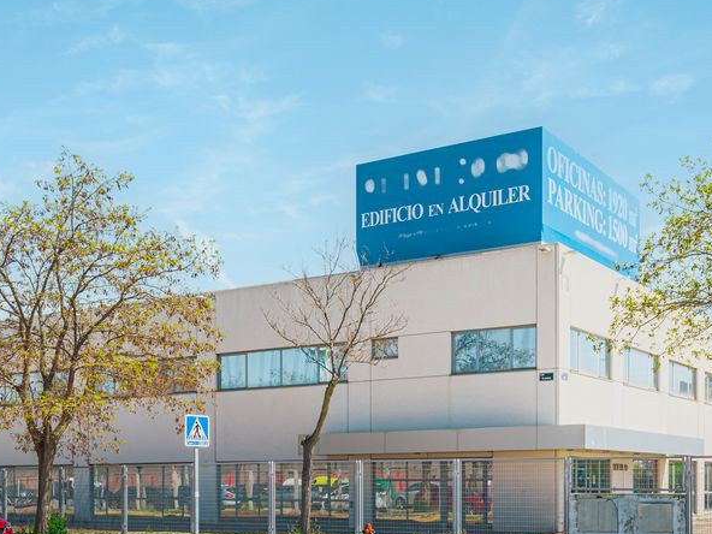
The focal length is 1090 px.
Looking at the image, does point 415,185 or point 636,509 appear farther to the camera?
point 415,185

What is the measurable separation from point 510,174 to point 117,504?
17325 mm

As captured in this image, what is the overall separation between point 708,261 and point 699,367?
981 inches

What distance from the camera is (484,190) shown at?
35731 mm

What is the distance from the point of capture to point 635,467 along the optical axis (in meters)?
37.2

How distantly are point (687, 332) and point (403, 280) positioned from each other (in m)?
13.9

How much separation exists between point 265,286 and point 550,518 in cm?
1269

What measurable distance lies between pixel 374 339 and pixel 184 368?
5160mm

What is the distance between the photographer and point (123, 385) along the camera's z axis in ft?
93.7

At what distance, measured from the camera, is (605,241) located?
3973 centimetres

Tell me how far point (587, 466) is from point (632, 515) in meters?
11.0

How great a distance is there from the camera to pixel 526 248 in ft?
104

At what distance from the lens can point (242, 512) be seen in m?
33.5

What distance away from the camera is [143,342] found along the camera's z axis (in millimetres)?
29333

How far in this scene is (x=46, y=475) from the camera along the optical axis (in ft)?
97.4

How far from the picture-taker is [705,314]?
20.8 meters

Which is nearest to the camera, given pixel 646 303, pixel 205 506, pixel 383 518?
pixel 646 303

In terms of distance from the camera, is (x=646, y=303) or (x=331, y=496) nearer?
(x=646, y=303)

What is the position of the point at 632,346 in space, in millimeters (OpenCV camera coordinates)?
(9267, 2686, 36299)

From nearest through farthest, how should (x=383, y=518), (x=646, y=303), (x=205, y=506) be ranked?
(x=646, y=303) → (x=383, y=518) → (x=205, y=506)

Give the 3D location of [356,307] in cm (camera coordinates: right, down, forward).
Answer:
(2, 129, 3483)

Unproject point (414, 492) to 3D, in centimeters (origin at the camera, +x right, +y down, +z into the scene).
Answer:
(156, 600, 2896)
